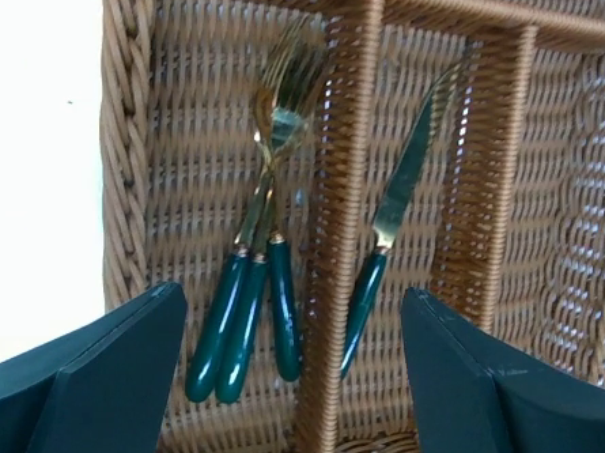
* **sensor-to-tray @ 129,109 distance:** 19.8cm
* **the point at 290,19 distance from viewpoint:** 26.0cm
